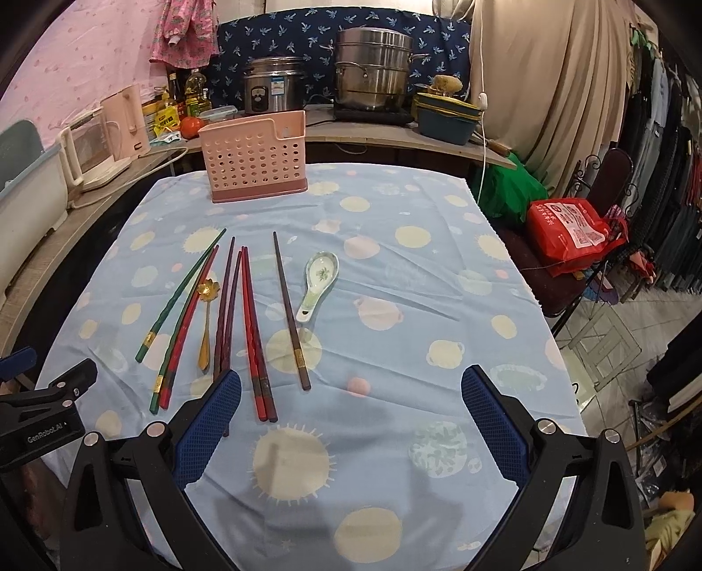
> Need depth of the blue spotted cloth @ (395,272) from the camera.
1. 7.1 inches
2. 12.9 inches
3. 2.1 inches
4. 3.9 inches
2. 12.9 inches
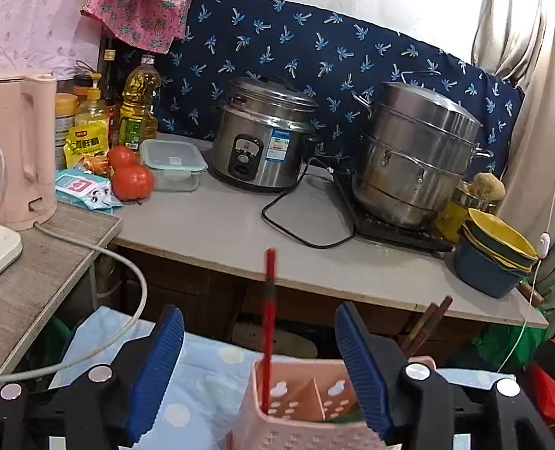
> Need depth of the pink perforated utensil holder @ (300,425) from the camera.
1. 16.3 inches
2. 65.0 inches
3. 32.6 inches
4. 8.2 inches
4. 8.2 inches
